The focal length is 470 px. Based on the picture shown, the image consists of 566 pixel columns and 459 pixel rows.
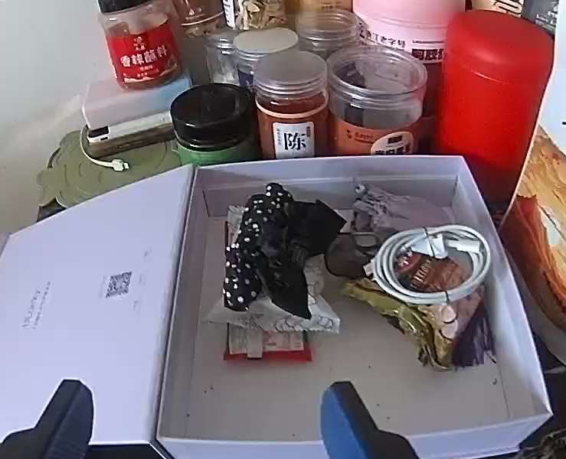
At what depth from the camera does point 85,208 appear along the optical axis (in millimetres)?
394

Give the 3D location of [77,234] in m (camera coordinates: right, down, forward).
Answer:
(-0.173, 0.003, 0.372)

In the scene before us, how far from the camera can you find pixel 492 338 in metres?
0.316

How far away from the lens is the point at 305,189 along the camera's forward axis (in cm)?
39.4

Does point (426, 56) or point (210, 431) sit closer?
point (210, 431)

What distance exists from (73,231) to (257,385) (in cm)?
20.9

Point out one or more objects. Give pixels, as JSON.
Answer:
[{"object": "white box", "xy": [368, 394]}]

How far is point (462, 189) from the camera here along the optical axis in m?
0.375

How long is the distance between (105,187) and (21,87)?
0.571 feet

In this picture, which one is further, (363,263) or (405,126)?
(405,126)

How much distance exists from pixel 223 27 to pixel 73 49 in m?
0.172

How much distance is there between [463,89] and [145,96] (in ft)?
1.011

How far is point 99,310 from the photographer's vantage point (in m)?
0.298

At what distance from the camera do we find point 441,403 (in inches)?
11.33

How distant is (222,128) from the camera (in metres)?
0.390

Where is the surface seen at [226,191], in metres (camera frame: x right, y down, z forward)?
(-0.047, -0.032, 0.394)

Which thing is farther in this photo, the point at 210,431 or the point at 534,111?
the point at 534,111

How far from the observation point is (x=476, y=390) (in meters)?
0.291
